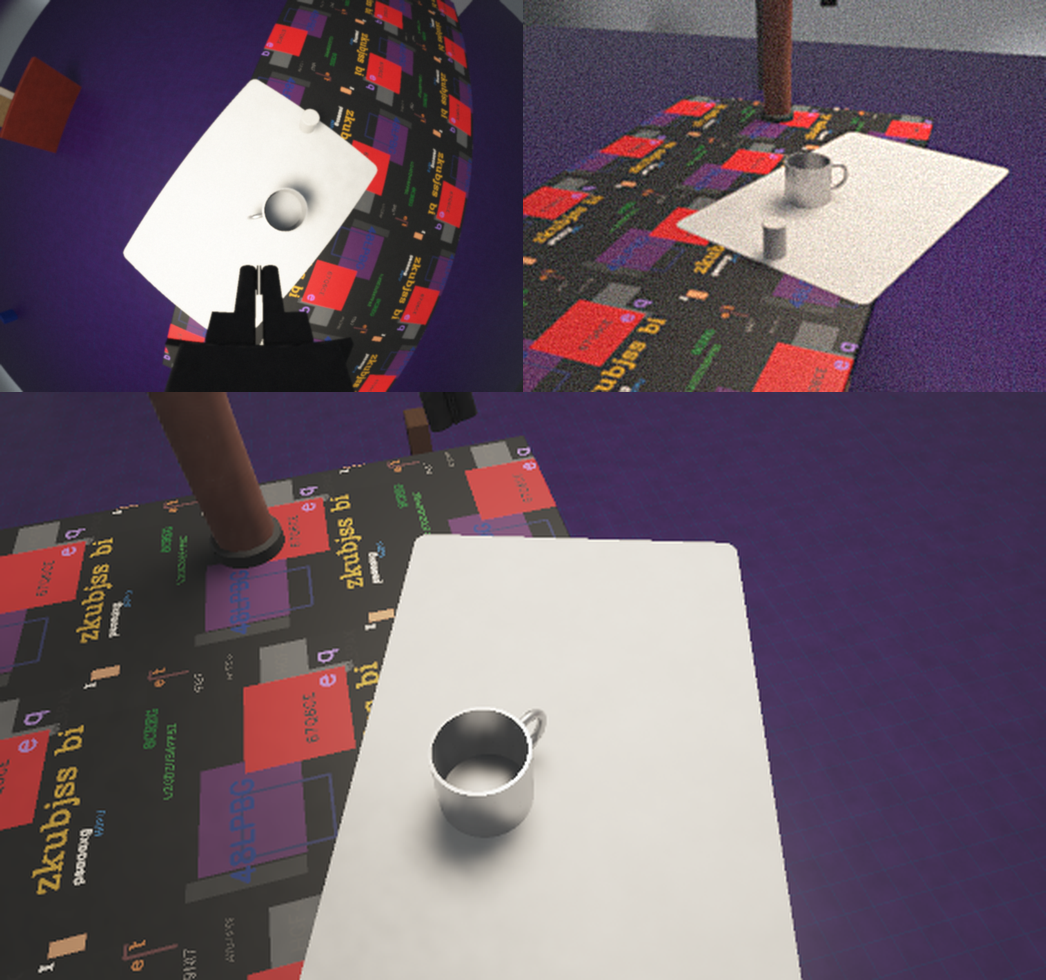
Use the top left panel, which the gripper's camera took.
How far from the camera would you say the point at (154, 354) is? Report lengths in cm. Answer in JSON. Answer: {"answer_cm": 118.9}
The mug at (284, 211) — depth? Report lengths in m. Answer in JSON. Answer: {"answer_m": 0.532}
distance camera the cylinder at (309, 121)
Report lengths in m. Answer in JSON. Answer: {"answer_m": 0.484}
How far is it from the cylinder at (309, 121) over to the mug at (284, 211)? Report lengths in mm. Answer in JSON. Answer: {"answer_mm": 214}
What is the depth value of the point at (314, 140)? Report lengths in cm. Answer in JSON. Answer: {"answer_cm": 54.2}
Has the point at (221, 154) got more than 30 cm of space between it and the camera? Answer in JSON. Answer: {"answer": true}
